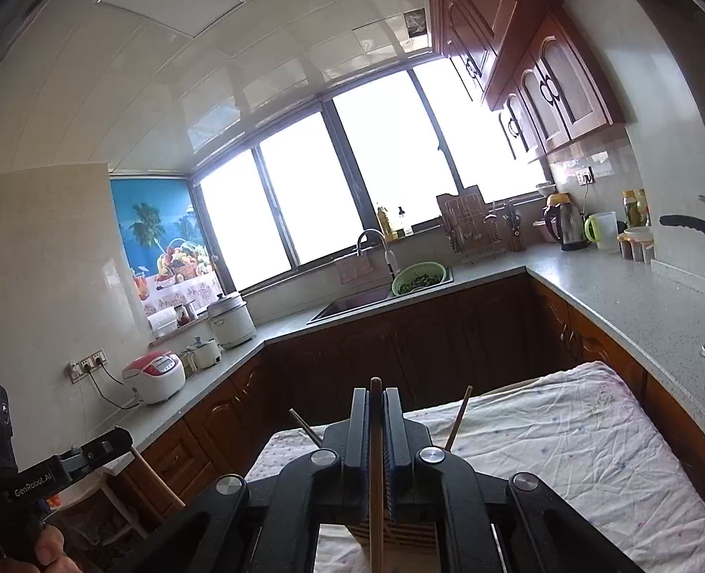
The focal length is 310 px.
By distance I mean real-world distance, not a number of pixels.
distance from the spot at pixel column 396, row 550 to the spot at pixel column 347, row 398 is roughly 1.36 m
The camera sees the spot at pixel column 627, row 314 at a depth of 0.48 m.
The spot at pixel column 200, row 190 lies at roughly 2.41 m from the camera.
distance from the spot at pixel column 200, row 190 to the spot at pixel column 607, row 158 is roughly 2.90 m
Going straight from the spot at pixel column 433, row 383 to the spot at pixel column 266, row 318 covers 1.42 m.
